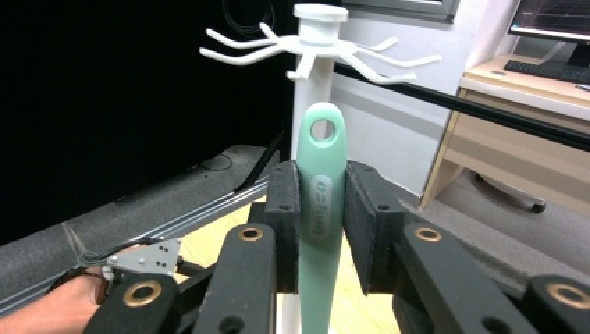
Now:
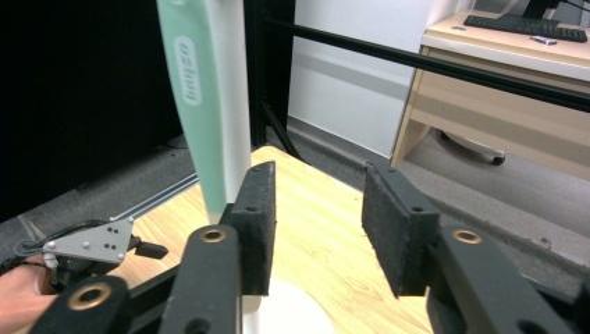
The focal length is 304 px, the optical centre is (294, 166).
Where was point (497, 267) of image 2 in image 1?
on the gripper
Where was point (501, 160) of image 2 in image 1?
[542, 208]
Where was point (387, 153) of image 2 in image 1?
[418, 191]
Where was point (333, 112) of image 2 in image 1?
[364, 145]
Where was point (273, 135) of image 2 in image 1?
hidden
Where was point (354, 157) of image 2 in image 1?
hidden
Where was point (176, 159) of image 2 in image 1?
[208, 180]
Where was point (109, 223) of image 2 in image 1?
[160, 242]
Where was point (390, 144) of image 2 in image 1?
[421, 182]
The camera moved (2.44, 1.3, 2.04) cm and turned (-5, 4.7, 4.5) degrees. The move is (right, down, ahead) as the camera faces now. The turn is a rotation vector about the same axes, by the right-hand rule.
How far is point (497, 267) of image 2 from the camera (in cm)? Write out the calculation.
Same point in image 1: it moves with the camera, so can't triangulate
Depth ≈ 5.8 cm
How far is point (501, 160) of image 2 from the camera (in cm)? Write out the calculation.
Same point in image 1: (542, 208)
Lens distortion: small
Corrected for the turn = (542, 208) rotated by (5, -4.7, -4.5) degrees = (503, 162)
Shift in x = 503 - 501 = 2 px, too small to triangulate
Depth ≈ 175.4 cm
